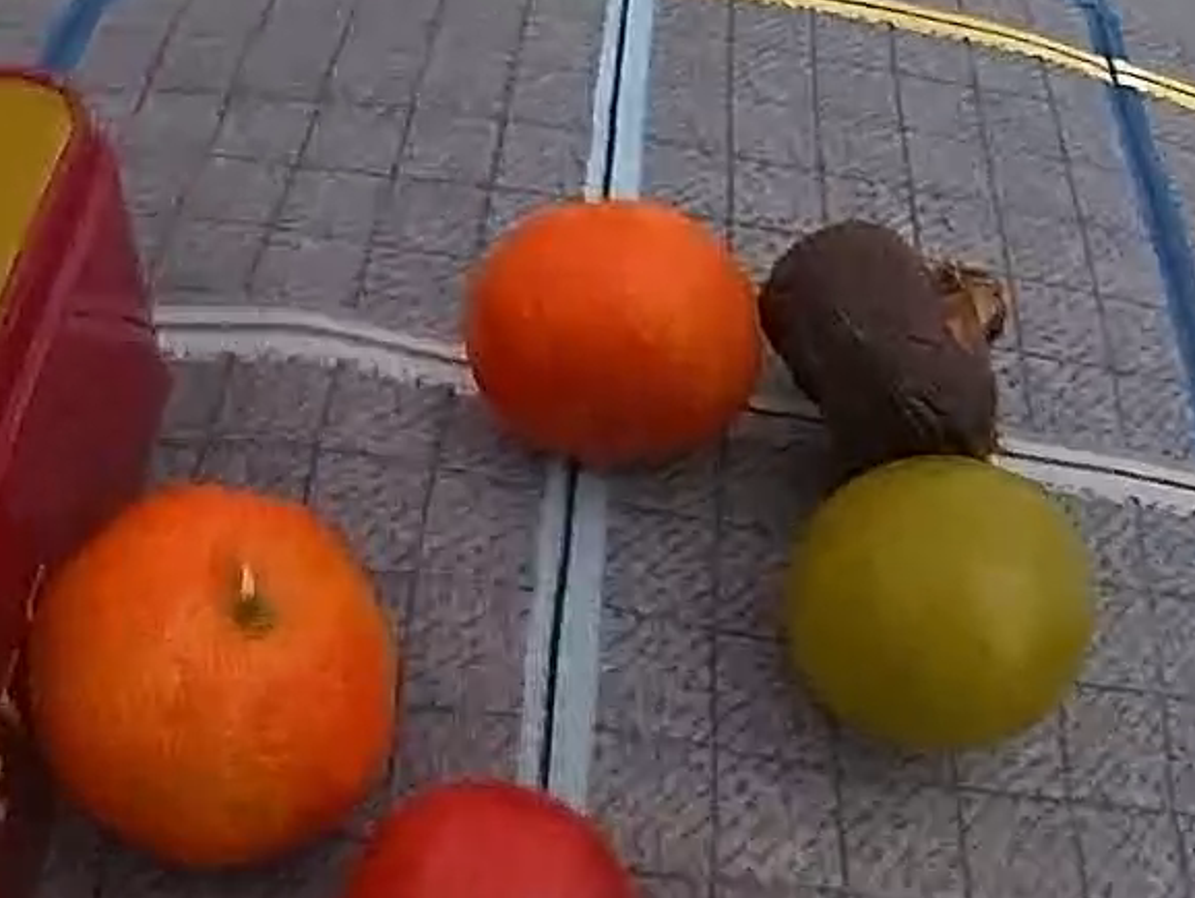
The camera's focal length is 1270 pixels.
Prompt: Sharing only one half of the picture, right or left, which half would mostly show the dark brown fruit at pixel (881, 332)?
Response: Right

Prompt: Suppose the camera were aimed squarely at the orange fruit at pixel (216, 648). Which way, right or left, should it pan to center the dark brown fruit at pixel (881, 332)?
Response: Right

Prompt: If you cropped rows off the bottom of the photo one at a time, which of the dark brown fruit at pixel (881, 332) or the orange fruit at pixel (216, 648) would disappear first?
Response: The orange fruit

